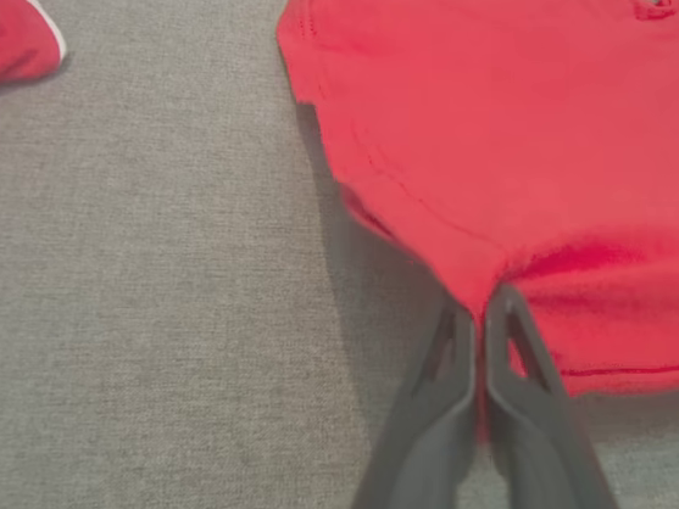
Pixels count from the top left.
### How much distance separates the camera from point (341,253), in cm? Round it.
24

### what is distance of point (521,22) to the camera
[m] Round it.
0.34

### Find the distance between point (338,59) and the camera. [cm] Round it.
30

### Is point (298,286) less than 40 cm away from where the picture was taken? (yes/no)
Yes

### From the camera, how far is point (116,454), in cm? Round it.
20

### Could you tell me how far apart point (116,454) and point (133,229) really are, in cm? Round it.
8

